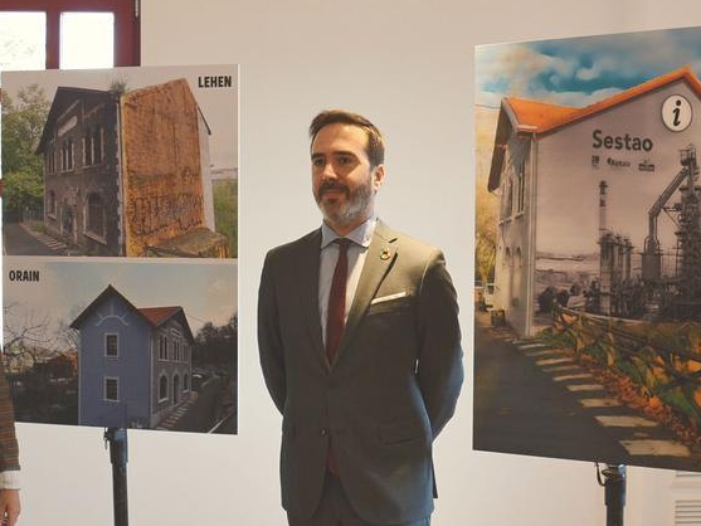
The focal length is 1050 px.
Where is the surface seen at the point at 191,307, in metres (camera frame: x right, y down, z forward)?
(-0.46, 0.13, 3.09)

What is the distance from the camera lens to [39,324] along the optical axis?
322cm

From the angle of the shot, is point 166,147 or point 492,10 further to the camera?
point 492,10

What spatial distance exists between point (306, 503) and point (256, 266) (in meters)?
1.79

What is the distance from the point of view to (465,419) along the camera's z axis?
14.3 feet

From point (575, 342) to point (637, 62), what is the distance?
725 mm

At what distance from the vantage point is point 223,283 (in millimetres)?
3076

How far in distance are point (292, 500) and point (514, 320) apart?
0.74m

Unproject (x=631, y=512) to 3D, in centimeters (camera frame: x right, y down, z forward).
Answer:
(114, 101, 426)

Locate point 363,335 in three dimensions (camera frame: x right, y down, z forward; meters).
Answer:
(0.03, 0.18, 2.63)

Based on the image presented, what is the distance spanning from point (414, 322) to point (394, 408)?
0.73 ft

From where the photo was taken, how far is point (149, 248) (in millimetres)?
3123

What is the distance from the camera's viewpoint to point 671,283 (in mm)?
2573

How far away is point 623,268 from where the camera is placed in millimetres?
2628

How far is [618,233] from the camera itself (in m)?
2.63

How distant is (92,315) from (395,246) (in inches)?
40.3

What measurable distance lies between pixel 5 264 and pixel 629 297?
1871 mm

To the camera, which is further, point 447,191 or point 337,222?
point 447,191

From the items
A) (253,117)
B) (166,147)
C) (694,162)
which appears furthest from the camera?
(253,117)

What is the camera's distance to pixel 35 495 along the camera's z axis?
4.27m

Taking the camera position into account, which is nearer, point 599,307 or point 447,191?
point 599,307

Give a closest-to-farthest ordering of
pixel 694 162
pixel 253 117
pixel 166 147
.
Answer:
1. pixel 694 162
2. pixel 166 147
3. pixel 253 117

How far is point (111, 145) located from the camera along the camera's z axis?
10.3 feet
